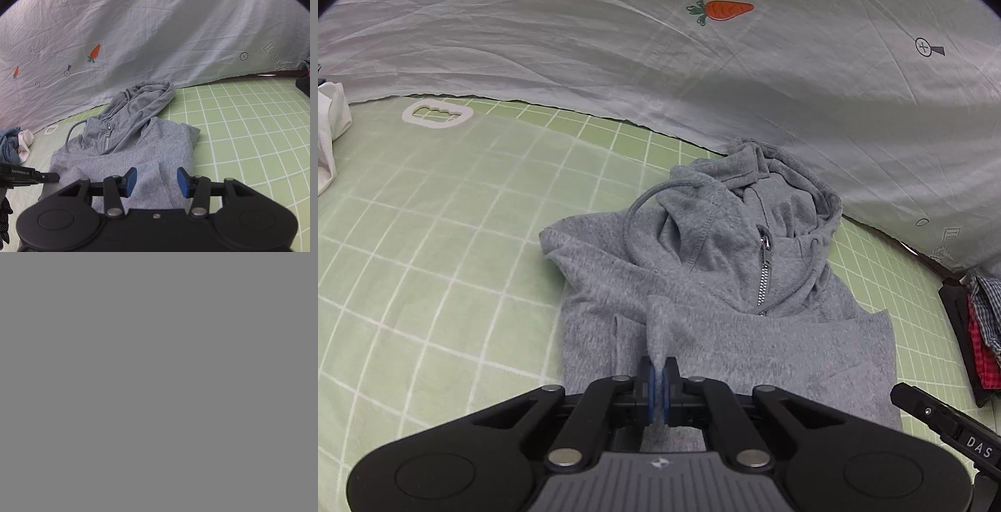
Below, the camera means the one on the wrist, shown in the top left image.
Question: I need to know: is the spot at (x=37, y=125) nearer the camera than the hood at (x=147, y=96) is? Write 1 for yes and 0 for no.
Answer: 0

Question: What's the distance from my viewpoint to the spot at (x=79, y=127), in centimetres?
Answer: 41.0 cm or so.

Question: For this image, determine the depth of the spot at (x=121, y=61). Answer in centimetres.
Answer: Depth: 39.5 cm.

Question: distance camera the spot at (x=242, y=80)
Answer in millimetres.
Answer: 366 mm or so.

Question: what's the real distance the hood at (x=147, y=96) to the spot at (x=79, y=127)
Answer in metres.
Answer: The distance is about 0.239 m.

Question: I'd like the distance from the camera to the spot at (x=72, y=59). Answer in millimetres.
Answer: Approximately 393 mm.

